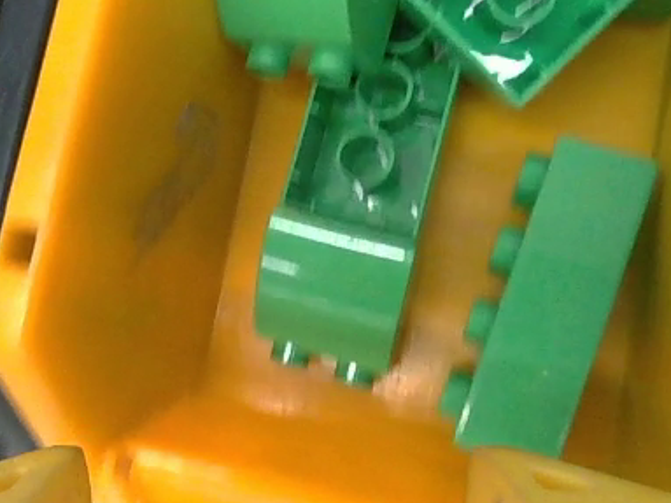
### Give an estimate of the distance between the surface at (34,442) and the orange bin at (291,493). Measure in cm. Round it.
5

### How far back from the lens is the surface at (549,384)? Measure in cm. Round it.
13

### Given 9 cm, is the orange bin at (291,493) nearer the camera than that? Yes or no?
no

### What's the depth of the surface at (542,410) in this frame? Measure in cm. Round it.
13

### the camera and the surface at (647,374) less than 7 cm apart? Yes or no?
no

